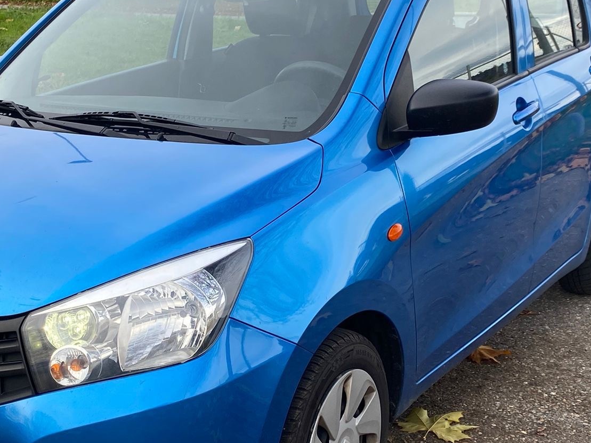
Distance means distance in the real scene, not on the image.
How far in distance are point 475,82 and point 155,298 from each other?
129 cm

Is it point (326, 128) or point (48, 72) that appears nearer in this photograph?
point (326, 128)

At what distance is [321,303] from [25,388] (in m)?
0.78

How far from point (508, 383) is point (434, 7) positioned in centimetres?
164

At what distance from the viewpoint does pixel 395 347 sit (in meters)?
3.10

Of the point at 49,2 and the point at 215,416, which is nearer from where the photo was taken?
the point at 215,416

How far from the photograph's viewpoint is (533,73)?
13.5 feet

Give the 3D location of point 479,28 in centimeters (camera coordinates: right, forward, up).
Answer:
(69, 381, 73)

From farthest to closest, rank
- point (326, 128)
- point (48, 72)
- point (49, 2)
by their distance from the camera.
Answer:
point (49, 2)
point (48, 72)
point (326, 128)

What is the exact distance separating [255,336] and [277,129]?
2.83ft

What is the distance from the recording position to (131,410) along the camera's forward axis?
229 centimetres

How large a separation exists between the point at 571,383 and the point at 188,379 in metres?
2.38

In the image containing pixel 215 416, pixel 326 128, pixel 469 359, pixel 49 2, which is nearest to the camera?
pixel 215 416

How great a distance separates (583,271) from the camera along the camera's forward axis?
200 inches

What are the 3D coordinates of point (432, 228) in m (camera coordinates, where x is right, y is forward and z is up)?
(0.43, 3.19, -0.02)

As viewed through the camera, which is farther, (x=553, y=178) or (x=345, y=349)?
(x=553, y=178)

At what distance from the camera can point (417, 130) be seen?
307 centimetres

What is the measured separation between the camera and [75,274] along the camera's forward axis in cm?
241

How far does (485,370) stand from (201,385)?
2278 millimetres

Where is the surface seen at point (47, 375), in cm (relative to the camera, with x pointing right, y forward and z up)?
(-58, 231, -36)

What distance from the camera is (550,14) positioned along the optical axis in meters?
4.52

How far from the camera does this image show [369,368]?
9.54ft

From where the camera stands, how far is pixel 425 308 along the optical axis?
10.5 ft
